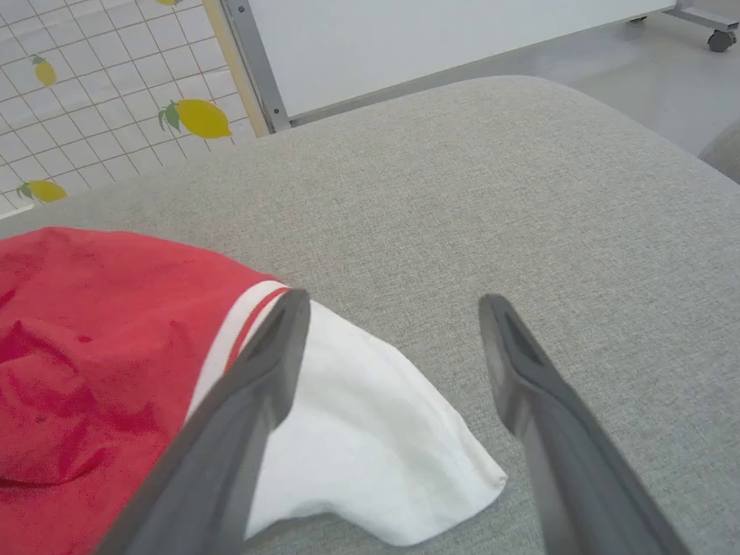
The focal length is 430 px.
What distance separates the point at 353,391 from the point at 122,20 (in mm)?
778

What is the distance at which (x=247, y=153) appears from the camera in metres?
0.367

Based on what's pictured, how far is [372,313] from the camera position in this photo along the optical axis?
0.728ft

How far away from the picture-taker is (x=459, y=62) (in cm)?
104.4

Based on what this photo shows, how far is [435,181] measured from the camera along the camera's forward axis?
0.295 meters

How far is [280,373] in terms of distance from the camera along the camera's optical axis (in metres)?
0.085

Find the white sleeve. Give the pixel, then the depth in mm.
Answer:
(360,439), 166 mm

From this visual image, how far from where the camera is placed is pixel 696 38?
3.710 feet

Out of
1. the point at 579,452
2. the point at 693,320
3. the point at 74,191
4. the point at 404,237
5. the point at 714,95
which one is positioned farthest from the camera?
the point at 714,95

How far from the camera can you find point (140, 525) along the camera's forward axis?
55 mm

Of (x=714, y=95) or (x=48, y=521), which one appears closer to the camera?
(x=48, y=521)

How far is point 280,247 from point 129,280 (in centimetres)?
8.3

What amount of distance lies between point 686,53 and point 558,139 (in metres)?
1.154

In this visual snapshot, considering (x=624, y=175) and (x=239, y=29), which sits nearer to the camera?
(x=624, y=175)

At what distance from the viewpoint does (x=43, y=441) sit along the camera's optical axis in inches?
6.82

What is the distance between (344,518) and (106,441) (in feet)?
0.342

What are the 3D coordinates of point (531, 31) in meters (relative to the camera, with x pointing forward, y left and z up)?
(1.041, -0.410, 0.620)

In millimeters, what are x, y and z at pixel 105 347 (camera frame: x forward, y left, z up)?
(187, 114, -30)
